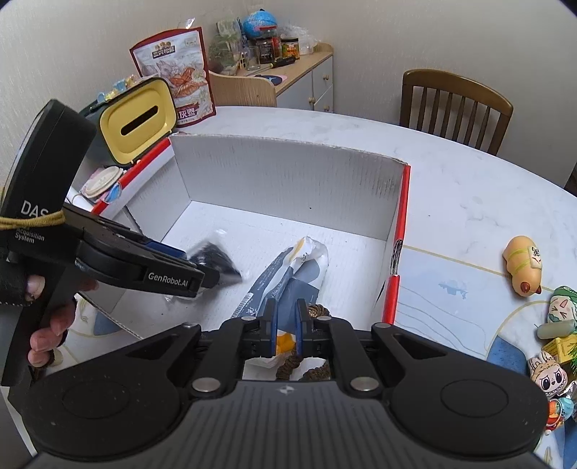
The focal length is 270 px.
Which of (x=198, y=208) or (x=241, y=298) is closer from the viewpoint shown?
(x=241, y=298)

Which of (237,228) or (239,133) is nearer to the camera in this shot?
(237,228)

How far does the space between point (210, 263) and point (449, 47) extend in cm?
111.0

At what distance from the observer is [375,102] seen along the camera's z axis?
100.9 centimetres

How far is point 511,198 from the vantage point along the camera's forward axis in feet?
1.07

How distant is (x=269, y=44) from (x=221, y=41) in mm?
179

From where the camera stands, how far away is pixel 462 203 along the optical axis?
0.33 m

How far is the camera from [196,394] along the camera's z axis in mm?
52

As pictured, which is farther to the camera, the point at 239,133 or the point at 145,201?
the point at 239,133

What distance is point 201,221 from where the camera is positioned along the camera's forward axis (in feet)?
1.12

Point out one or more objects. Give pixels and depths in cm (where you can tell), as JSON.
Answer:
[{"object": "printed snack pouch", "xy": [180, 76], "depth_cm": 46.4}, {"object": "dark braided cord", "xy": [316, 373]}, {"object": "pale table", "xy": [451, 173], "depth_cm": 37.1}, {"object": "tan plush toy", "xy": [523, 267]}, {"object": "low cabinet", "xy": [307, 76], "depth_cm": 71.9}]

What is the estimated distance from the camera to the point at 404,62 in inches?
32.33

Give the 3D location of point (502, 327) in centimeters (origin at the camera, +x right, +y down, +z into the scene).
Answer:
(23.2, 9.3, 21.0)

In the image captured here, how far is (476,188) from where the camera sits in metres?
0.35

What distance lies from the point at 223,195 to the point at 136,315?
183mm

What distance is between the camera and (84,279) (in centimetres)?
14.1

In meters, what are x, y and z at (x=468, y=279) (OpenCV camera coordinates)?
(0.207, 0.043, 0.253)

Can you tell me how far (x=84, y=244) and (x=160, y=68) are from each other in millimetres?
517
